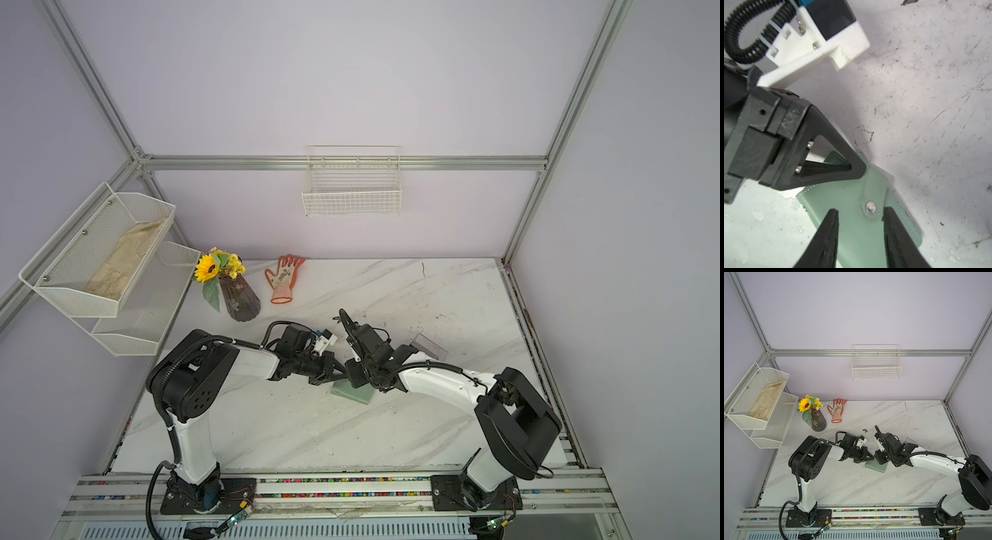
How far ahead of the fingertips, along the gripper's axis, is the card holder near (846, 197) in meters? Roughly is fine. Leave out the unit.
0.05
How should I move, left or right, to get my gripper in line with the card holder near (846, 197)?
left
